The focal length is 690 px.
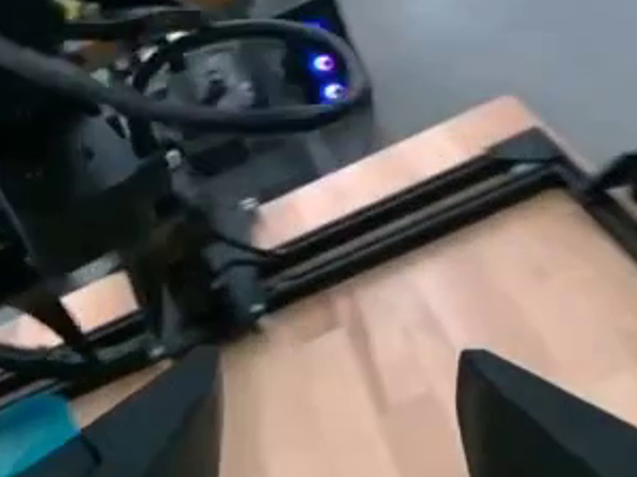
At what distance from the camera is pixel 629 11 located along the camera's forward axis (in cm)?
250.7

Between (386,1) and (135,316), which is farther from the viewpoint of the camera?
(386,1)

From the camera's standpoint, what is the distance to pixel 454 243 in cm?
66.1

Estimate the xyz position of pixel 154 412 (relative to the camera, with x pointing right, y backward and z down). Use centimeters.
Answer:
(-1.9, -7.9, 2.0)

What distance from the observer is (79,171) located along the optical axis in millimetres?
267

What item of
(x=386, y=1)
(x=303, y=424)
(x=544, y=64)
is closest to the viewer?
(x=303, y=424)

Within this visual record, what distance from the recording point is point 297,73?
2487 mm

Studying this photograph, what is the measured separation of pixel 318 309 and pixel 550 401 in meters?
0.574

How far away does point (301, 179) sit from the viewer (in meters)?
2.217

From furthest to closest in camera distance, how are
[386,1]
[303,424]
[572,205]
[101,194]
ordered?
[386,1]
[572,205]
[303,424]
[101,194]

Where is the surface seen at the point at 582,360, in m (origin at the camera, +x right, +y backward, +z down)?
(0.193, -0.516, 0.090)

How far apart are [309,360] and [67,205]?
1.239ft

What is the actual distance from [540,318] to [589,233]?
3.96 inches

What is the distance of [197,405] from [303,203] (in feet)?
2.351

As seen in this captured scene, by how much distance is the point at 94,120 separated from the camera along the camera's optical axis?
0.894ft

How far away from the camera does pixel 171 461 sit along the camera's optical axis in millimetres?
72

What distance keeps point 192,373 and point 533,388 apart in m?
0.045

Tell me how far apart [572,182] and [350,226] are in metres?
0.211

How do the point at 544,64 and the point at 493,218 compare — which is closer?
the point at 493,218

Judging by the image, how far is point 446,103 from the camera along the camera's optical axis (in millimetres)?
2483

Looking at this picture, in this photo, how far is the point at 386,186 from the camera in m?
0.761

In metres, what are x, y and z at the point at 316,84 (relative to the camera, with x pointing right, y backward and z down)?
(-0.012, -2.499, -0.549)
